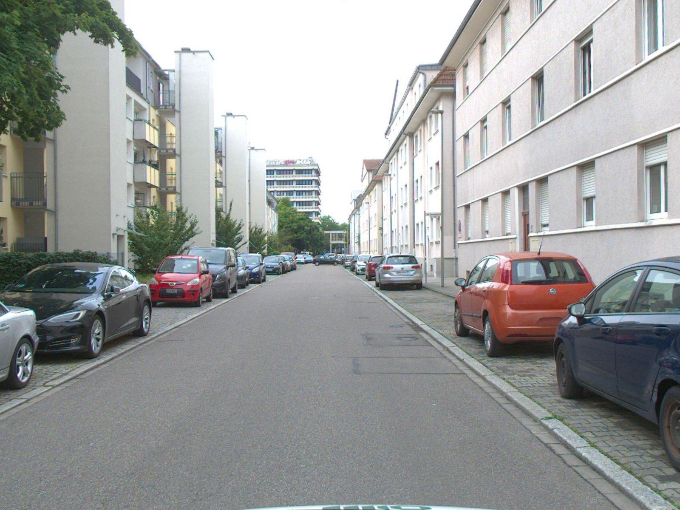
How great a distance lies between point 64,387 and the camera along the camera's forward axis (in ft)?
29.1

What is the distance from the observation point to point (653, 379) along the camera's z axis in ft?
17.4

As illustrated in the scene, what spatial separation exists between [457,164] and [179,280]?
53.2 feet

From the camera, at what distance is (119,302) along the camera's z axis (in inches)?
479

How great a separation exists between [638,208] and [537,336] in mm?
5657

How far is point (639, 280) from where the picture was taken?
591 centimetres

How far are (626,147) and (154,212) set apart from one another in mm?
33757

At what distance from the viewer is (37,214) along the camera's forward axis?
3126cm

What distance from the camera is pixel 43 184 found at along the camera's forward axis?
31.3 metres

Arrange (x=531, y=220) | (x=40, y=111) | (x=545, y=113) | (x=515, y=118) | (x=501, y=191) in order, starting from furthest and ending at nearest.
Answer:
(x=501, y=191) → (x=515, y=118) → (x=531, y=220) → (x=545, y=113) → (x=40, y=111)

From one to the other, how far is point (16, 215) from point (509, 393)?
85.0ft

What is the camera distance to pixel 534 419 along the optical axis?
6.61m

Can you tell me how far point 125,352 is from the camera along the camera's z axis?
11913 millimetres

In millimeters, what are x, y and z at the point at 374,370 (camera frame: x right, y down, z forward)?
(465, 1485, 9244)

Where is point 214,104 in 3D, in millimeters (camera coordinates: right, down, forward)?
(-9918, -11321, 54215)

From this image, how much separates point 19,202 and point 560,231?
2129cm

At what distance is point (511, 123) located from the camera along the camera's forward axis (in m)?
22.9

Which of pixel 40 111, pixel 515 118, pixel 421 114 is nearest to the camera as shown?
pixel 40 111

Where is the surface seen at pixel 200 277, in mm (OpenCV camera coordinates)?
(-4434, 690, 21837)

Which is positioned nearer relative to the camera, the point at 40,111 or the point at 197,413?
the point at 197,413

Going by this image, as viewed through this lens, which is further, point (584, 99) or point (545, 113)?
point (545, 113)

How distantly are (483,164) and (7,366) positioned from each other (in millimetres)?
21782
